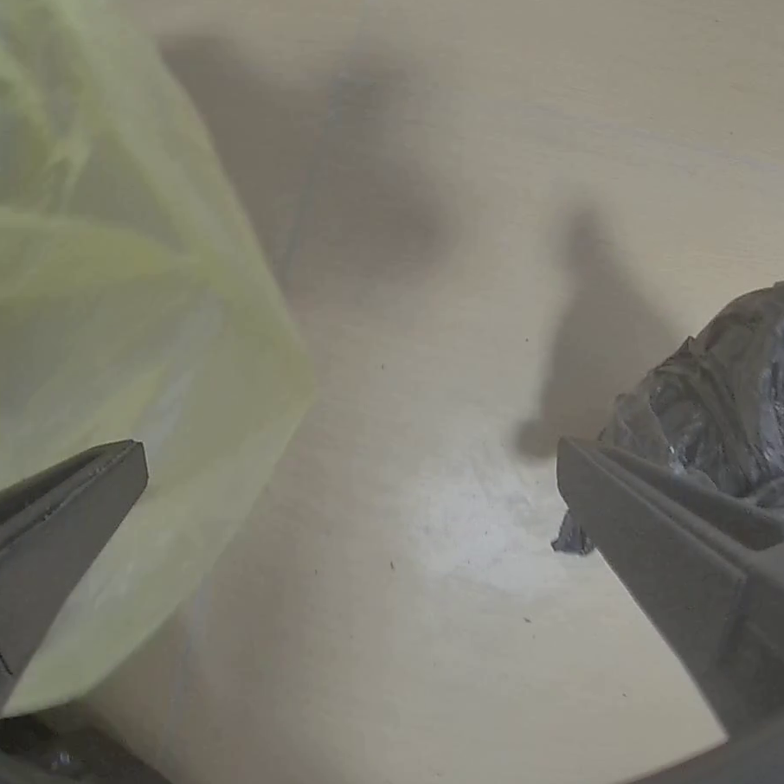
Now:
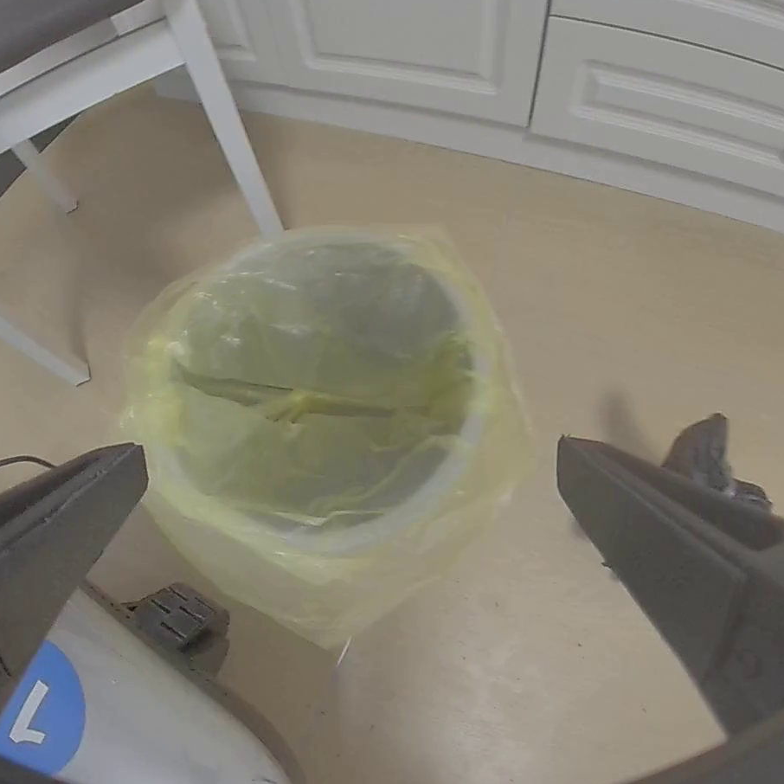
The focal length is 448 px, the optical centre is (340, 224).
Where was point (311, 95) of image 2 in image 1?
out of view
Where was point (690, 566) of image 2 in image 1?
on the gripper
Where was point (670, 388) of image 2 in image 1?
[674, 191]
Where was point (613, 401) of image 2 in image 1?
[579, 220]
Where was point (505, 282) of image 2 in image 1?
[379, 35]
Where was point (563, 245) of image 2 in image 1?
out of view
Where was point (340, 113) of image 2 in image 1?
out of view
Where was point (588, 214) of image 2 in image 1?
out of view
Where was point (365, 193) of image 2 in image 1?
out of view
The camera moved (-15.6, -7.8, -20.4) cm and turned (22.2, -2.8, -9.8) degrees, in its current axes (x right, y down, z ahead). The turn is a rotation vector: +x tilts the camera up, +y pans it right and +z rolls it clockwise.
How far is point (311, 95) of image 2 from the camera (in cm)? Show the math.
Same point in image 1: out of view, so can't triangulate
Estimated depth ≈ 76.6 cm
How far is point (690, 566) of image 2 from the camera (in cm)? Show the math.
Same point in image 1: it moves with the camera, so can't triangulate
Estimated depth ≈ 4.7 cm
